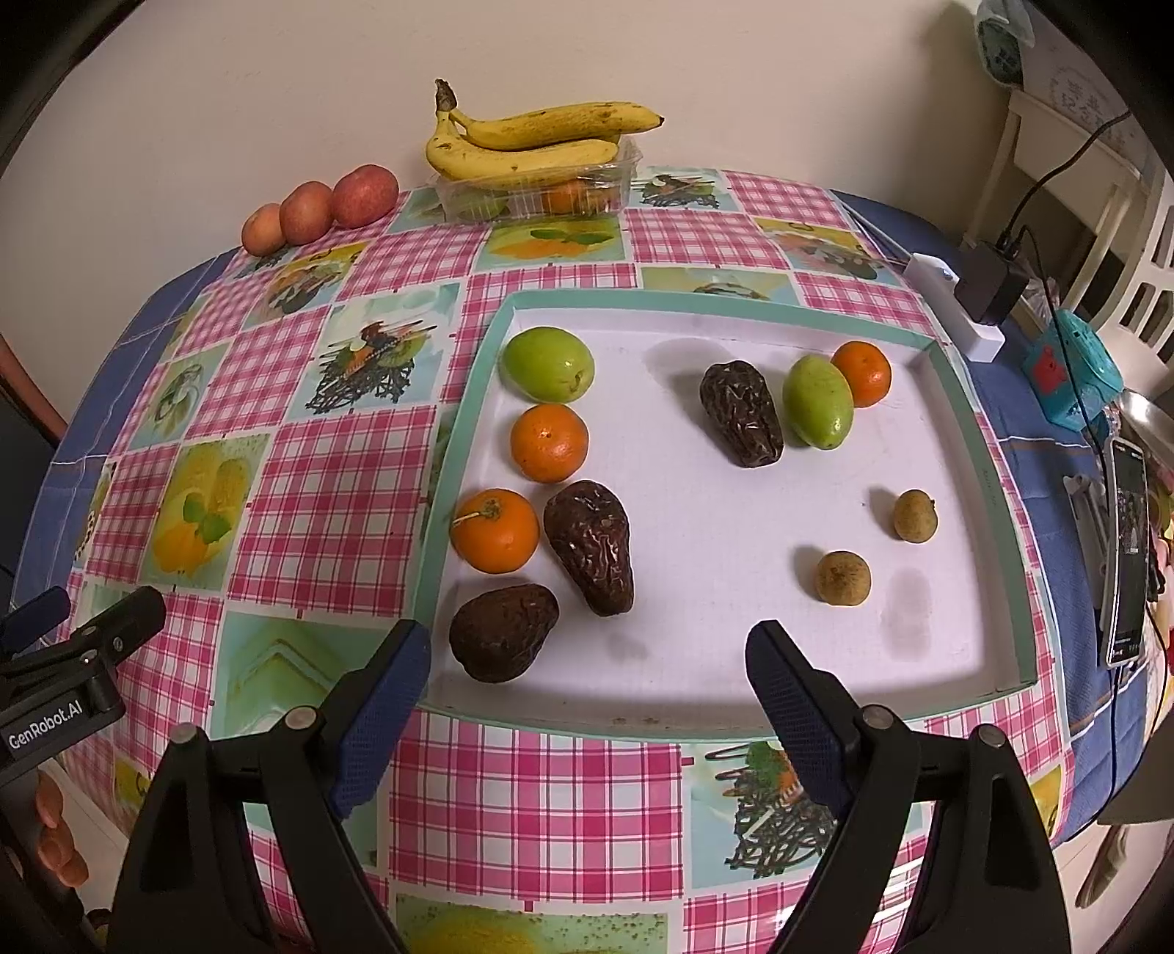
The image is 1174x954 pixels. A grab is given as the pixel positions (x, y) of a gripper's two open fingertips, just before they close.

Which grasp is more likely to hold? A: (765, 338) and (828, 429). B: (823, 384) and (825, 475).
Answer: B

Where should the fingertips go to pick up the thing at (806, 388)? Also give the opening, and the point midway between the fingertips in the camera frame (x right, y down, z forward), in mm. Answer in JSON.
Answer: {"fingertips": [[769, 379], [855, 462]], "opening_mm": 68, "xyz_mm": [123, -46, 219]}

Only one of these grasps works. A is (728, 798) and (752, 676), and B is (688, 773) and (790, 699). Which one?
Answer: A

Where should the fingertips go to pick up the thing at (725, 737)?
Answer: [[678, 770], [680, 708]]

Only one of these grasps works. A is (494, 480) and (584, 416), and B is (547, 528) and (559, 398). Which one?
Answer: A

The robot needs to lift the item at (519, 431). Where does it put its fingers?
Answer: [[494, 470], [612, 445]]

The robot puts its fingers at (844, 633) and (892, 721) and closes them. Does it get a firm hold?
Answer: No

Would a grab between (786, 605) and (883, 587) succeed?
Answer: Yes

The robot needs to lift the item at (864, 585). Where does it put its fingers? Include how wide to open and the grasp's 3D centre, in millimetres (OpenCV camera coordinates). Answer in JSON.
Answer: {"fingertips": [[807, 542], [861, 629]], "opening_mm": 49, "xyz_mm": [114, 37, 180]}

